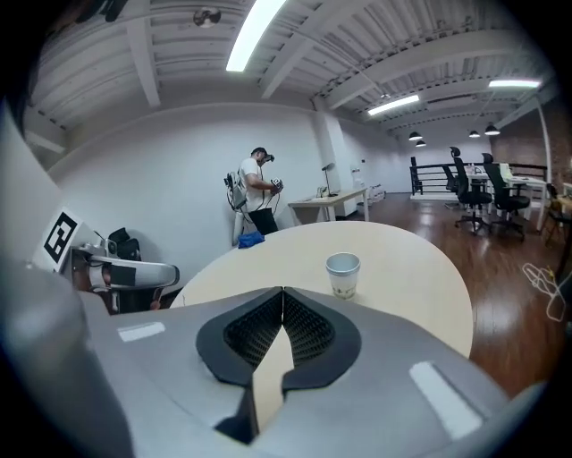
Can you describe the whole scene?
A gripper with dark jaws points towards a pale table in a large room with white walls and a wooden floor. A small cup is on the table, and a person wearing a cap and a light shirt stands behind it. Black office chairs and desks are off to the right under bright ceiling lights.
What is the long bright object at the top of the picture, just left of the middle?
It is a ceiling light that is switched on.
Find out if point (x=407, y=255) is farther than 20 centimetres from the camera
Yep
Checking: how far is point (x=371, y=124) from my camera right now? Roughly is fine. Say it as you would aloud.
Three hundred sixty-two centimetres
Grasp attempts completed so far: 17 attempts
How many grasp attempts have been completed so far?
17 attempts
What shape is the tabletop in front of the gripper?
The tabletop has a rounded outline.
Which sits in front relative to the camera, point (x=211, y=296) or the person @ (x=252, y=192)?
Point (x=211, y=296)
